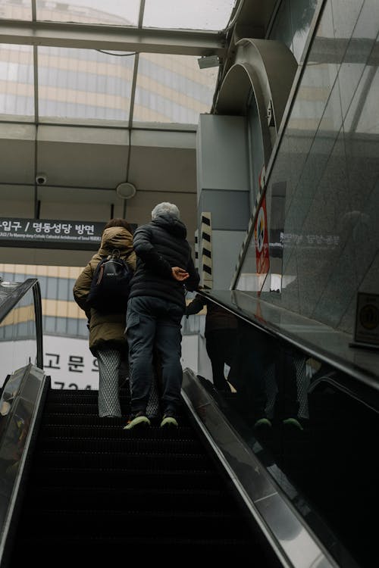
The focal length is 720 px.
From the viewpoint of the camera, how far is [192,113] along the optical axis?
1312 centimetres

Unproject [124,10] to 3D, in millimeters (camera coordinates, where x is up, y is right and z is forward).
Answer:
(4104, -973, 10867)

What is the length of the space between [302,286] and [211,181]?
5.96 m

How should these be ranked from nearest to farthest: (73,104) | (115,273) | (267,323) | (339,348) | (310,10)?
(339,348), (267,323), (115,273), (310,10), (73,104)

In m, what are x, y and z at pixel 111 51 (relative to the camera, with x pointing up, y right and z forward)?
(3.98, -1.33, 12.40)

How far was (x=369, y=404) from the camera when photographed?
2.25 meters

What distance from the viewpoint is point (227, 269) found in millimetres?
10672

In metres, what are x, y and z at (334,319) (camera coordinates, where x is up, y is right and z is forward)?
(-0.23, 0.95, 4.75)

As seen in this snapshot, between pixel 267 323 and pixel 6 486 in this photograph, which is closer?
pixel 6 486

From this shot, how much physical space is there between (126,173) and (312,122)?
27.5ft

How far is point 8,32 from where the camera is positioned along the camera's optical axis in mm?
10766

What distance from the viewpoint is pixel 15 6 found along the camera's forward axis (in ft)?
35.2

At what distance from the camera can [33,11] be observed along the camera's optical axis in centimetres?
1071

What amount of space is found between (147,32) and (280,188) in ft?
18.6

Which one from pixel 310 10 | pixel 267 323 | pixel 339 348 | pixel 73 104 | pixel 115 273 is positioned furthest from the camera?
pixel 73 104

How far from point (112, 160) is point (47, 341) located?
10.3 m

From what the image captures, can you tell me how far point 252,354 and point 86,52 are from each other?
9.60 m

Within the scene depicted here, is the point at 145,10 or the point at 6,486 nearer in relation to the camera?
the point at 6,486

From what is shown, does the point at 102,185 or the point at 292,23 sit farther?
the point at 102,185

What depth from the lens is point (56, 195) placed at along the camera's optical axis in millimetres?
14273

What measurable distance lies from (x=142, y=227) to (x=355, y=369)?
3.28 metres

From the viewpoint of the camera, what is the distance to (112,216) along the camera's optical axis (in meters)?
14.7

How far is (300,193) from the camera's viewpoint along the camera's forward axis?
5.75m
